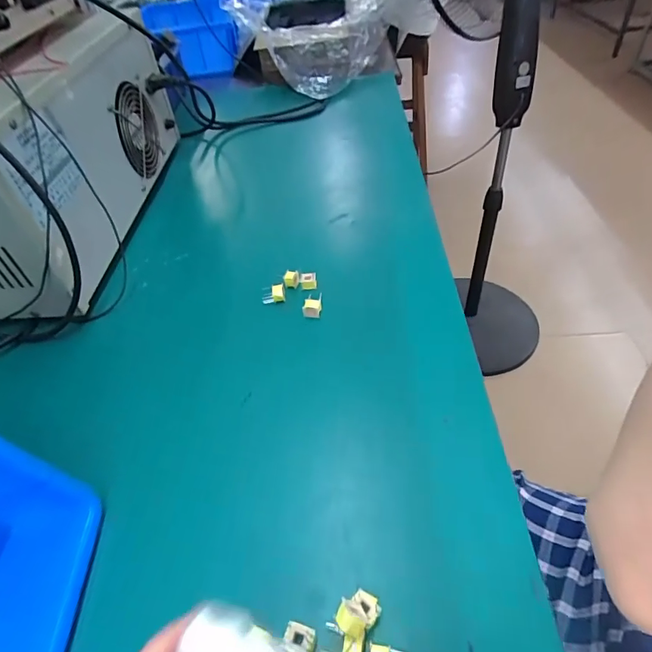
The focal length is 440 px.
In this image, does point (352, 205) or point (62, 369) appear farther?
point (352, 205)

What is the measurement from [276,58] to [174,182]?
1.204 feet

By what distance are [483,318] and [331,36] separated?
2.792 ft

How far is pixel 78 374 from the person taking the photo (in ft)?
1.42

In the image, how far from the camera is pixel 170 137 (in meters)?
0.70

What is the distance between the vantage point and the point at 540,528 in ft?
1.43

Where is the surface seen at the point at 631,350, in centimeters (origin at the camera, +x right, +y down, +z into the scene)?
(87.0, 6.9, 125.5)

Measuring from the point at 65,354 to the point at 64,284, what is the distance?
7.0 cm

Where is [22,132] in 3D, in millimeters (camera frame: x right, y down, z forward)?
(-266, -170, 386)

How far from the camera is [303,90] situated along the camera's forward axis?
0.82 meters

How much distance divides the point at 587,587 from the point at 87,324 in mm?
537

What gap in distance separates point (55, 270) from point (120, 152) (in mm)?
217

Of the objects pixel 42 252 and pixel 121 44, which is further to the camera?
pixel 121 44

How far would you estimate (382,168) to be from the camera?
61.5 centimetres

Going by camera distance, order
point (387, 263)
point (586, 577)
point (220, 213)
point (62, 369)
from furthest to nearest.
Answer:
1. point (220, 213)
2. point (387, 263)
3. point (62, 369)
4. point (586, 577)

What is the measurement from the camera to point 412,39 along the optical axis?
1519 mm

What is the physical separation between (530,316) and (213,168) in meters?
1.03

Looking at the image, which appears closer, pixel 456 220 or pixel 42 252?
pixel 42 252

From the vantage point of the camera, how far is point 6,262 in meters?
0.41

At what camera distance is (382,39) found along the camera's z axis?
3.133 feet

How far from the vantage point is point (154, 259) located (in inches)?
21.31

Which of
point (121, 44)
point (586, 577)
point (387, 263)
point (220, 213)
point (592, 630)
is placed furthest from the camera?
point (220, 213)

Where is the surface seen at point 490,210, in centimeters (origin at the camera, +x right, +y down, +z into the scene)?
(41.5, -29.1, 111.0)
